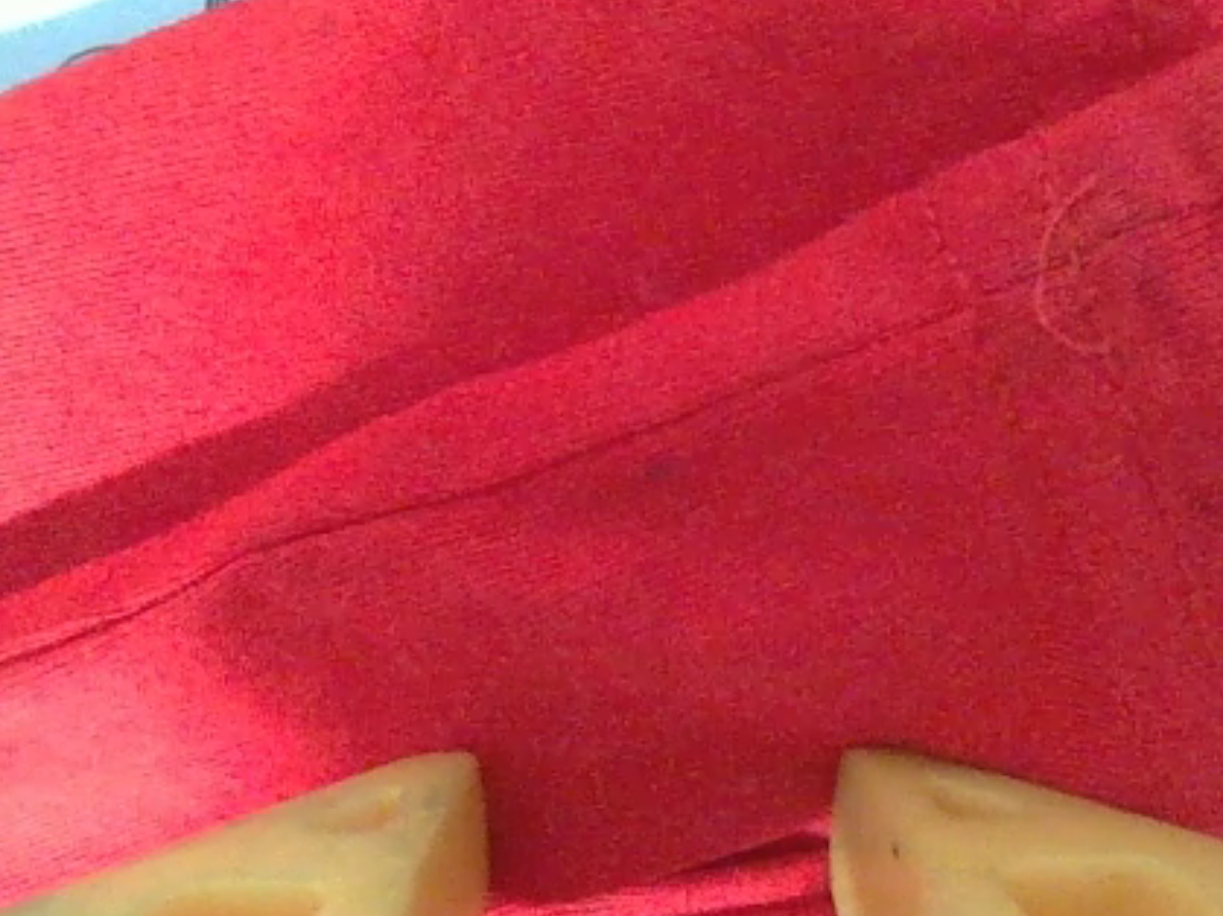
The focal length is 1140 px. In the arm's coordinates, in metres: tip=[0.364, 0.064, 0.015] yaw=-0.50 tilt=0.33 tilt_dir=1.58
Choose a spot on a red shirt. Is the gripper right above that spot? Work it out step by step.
Red shirt: pixel (734, 404)
Going straight down, the gripper lands at: (668, 803)
Offset right in the image ~ 0.005 m
Offset up in the image ~ 0.034 m
Image right, in the arm's axes = (cos(yaw), sin(yaw)) = (cos(-0.50), sin(-0.50)) = (0.878, -0.479)
Image up, in the arm's axes = (-sin(yaw), cos(yaw)) = (0.479, 0.878)
Move = offset right * image right + offset up * image up = 0.005 * (0.878, -0.479) + 0.034 * (0.479, 0.878) = (0.021, 0.027) m
New position = tip + move = (0.364, 0.064) + (0.021, 0.027) = (0.385, 0.091) m
Distance to move = sqrt(0.021**2 + 0.027**2) = 0.034 m
Lined up (within 0.02 m)? 0.034 >= 0.02, so no
